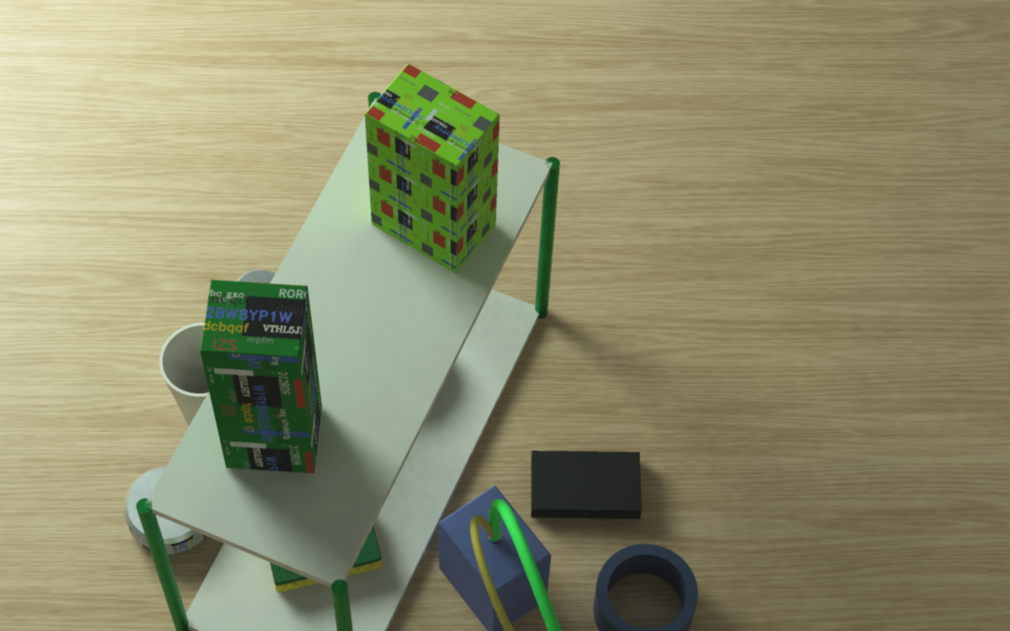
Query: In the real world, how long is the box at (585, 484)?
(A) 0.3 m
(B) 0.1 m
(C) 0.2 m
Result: B
